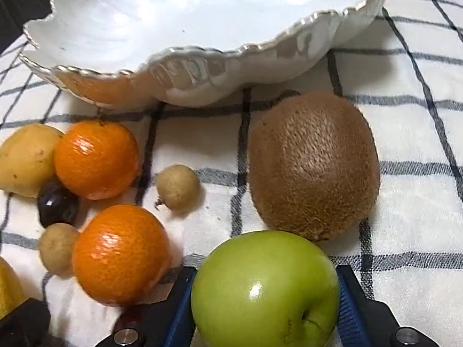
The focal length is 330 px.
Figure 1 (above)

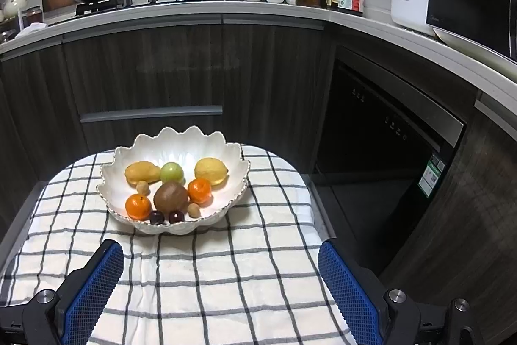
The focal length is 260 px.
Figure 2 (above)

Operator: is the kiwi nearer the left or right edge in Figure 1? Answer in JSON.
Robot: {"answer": "right"}
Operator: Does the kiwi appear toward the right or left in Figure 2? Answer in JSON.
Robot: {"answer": "left"}
